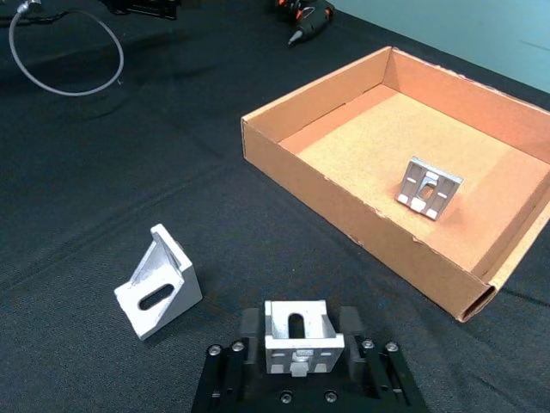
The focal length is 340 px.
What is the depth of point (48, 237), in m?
0.230
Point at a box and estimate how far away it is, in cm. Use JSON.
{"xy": [337, 141], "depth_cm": 30.4}
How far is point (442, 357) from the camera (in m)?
0.185
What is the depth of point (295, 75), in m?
0.386
